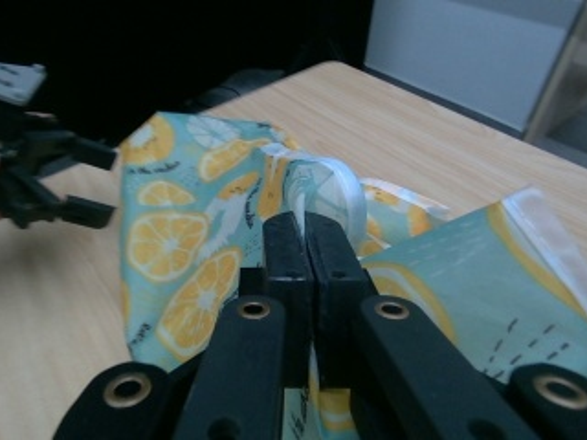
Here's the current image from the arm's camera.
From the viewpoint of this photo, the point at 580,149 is 1463 mm away.
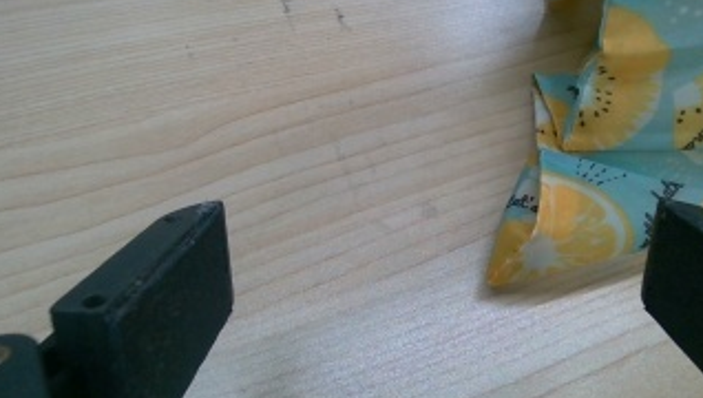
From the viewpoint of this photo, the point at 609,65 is 144 mm away.
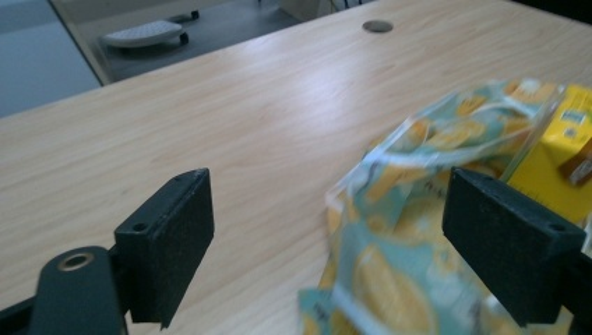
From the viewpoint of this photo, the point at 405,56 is 424 mm away.
